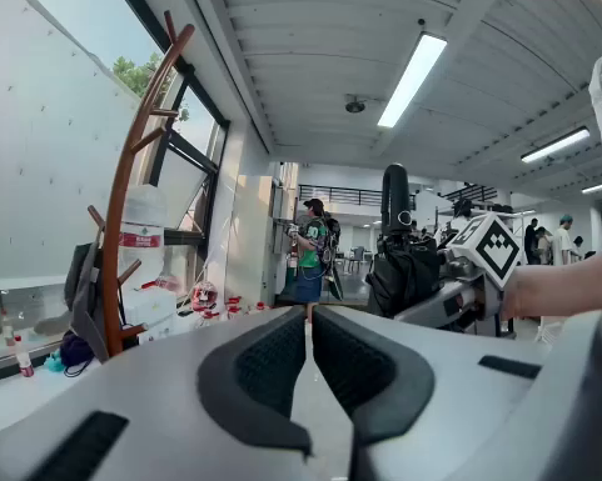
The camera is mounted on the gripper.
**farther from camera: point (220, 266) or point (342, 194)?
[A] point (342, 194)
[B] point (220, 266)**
[A]

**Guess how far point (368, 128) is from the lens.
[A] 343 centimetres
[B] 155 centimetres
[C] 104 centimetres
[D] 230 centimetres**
[D]

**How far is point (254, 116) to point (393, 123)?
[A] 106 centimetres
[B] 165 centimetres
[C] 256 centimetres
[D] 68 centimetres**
[B]

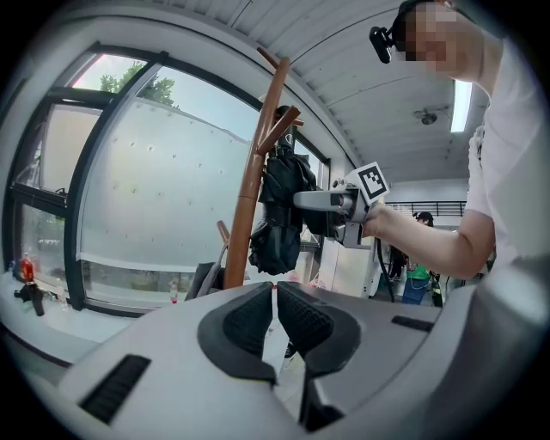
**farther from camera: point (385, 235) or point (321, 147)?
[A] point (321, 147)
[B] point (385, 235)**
[A]

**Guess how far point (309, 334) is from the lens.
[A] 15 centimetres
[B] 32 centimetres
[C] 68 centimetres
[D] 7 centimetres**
[D]

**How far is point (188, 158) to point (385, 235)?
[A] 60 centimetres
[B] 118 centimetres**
[B]

